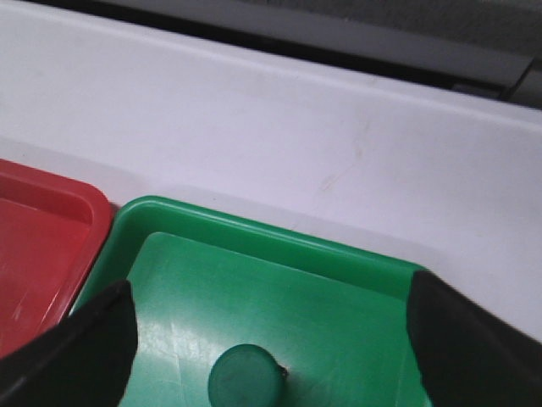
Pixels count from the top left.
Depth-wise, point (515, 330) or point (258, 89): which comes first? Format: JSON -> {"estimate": "point (515, 330)"}
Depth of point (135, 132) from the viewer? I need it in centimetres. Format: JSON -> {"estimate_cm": 36.9}
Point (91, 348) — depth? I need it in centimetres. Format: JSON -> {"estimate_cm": 8.9}
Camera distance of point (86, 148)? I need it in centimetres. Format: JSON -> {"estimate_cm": 36.4}
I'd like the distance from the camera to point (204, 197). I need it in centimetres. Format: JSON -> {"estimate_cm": 33.4}
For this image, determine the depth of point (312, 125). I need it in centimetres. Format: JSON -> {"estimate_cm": 36.1}
